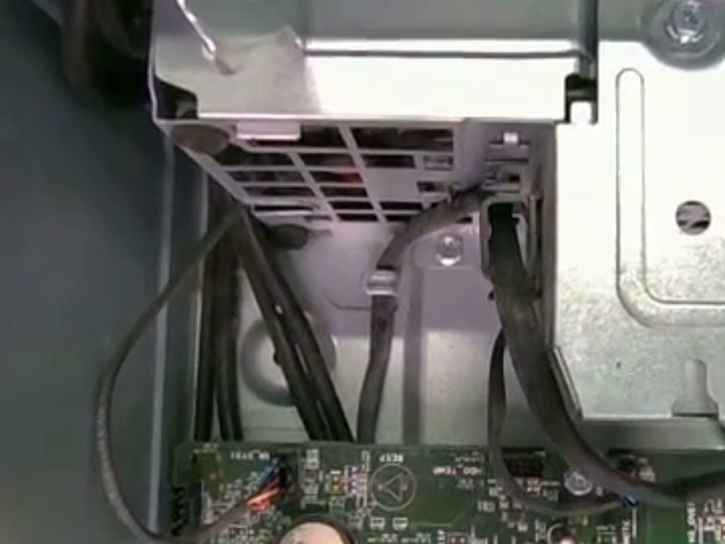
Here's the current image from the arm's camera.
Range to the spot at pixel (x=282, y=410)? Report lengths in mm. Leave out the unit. 236
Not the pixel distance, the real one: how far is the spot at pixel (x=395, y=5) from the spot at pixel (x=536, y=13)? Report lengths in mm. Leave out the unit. 25
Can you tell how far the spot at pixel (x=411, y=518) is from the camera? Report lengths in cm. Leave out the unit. 21.2
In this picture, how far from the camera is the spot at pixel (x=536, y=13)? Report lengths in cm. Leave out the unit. 14.5
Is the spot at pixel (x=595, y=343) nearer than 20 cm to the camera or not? yes
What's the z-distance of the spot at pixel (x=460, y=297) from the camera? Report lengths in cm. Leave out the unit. 23.4
